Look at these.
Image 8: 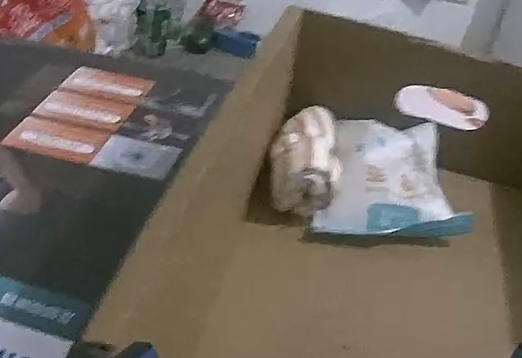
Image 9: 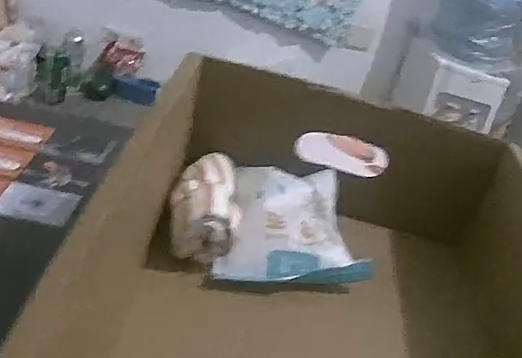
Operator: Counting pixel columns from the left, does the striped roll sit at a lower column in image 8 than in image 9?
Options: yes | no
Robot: no
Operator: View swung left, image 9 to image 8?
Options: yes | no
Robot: yes
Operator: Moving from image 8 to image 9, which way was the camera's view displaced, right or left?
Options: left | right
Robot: right
